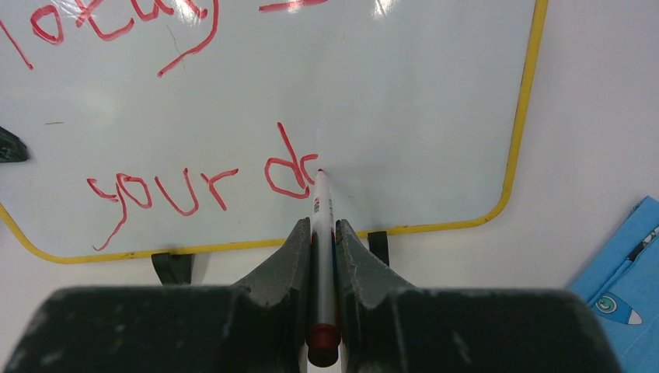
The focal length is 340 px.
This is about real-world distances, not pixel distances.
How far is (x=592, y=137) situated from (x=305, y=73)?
0.26 metres

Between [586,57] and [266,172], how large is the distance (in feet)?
1.08

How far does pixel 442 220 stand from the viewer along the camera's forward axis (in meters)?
0.25

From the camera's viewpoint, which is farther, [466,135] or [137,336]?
[466,135]

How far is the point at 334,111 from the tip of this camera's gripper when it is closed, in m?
0.08

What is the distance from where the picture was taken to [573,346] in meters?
0.03

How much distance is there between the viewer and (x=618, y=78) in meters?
0.31

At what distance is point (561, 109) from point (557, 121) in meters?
0.01

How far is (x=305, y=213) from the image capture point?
9.53 inches

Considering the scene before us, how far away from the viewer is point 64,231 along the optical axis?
0.814ft

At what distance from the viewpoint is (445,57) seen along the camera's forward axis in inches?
7.48

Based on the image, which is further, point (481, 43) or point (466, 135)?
point (466, 135)

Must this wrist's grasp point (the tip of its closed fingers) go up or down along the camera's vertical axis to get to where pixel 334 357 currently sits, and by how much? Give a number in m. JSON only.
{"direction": "down", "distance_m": 0.025}

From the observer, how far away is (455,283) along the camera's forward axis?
0.813 feet

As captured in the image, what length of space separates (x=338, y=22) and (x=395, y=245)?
0.546ft

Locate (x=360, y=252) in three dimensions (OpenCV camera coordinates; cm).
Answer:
(1.0, 2.0, 10.2)

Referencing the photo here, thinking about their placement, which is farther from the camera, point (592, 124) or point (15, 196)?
point (592, 124)

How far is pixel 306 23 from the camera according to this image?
0.18 m

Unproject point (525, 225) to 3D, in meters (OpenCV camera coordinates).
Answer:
(0.154, 0.030, 0.260)

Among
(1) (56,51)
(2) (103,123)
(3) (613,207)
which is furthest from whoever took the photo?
(3) (613,207)

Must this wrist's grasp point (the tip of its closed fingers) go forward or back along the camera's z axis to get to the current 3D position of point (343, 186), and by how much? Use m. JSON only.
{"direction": "forward", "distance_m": 0.082}

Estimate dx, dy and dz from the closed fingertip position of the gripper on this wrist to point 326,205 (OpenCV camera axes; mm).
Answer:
(1, -7, 19)

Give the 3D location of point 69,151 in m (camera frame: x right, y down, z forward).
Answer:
(-0.168, -0.023, 0.217)

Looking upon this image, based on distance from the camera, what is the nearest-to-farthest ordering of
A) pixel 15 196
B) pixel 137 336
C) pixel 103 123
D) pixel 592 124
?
pixel 137 336, pixel 103 123, pixel 15 196, pixel 592 124

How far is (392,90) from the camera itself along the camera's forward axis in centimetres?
19.9

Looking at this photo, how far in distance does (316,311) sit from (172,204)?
0.605ft

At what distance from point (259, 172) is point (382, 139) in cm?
8.4
